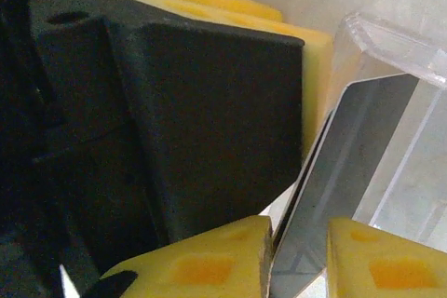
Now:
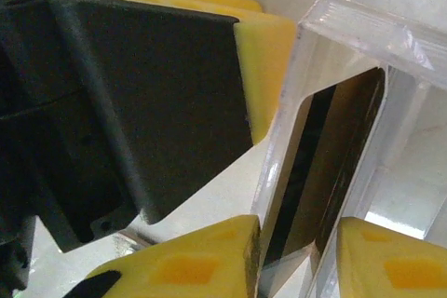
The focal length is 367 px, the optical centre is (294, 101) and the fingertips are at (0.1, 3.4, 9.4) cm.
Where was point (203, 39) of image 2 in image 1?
[270, 63]
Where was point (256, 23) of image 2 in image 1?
[317, 44]
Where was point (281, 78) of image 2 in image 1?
[324, 100]
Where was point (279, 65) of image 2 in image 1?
[325, 87]
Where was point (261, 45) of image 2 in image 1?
[320, 67]
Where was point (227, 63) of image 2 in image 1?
[290, 89]
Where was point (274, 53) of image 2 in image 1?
[325, 74]
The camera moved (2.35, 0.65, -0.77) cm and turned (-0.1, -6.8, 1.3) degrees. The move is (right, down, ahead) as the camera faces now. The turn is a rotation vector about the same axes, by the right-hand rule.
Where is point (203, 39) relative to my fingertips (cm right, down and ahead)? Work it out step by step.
Same point in image 1: (270, 63)
Lens distortion: small
With the camera's turn undone = (270, 63) rotated by (0.1, 6.8, -1.3) degrees = (313, 62)
Shift in x = 313 − 203 = 110 px
Pixels from centre = 313 − 294 = 19 px
Depth = (focal length × move right − pixels from centre × move ahead) ÷ shift = (367 × 2.35 − 19 × (-0.77)) ÷ 110 = (862.45 − (-14.63)) ÷ 110 = 877.08 ÷ 110 = 8.0 cm
Right of the camera = (x − centre x) × depth ÷ focal length = (203 − 294) × 8.0 ÷ 367 = -2.0 cm
Down from the camera = (y − centre y) × depth ÷ focal length = (39 − 101) × 8.0 ÷ 367 = -1.4 cm
Offset = (right, down, depth) − fingertips = (-2.0, -1.4, 8.0) − (0.1, 3.4, 9.4) = (-2.1, -4.8, -1.4) cm
Would closing now pinch that exact spot? no
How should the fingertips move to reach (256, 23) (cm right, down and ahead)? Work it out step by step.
Same point in image 1: (317, 44)
Lens distortion: small
With the camera's turn undone = (317, 44) rotated by (0.1, 6.8, -1.3) degrees = (360, 42)
Shift in x = 360 − 256 = 104 px
Pixels from centre = 360 − 294 = 66 px
Depth = (focal length × move right − pixels from centre × move ahead) ÷ shift = (367 × 2.35 − 66 × (-0.77)) ÷ 104 = (862.45 − (-50.82)) ÷ 104 = 913.27 ÷ 104 = 8.8 cm
Right of the camera = (x − centre x) × depth ÷ focal length = (256 − 294) × 8.8 ÷ 367 = -0.9 cm
Down from the camera = (y − centre y) × depth ÷ focal length = (23 − 101) × 8.8 ÷ 367 = -1.9 cm
Offset = (right, down, depth) − fingertips = (-0.9, -1.9, 8.8) − (0.1, 3.4, 9.4) = (-1.0, -5.3, -0.6) cm
Would closing now pinch that exact spot? no
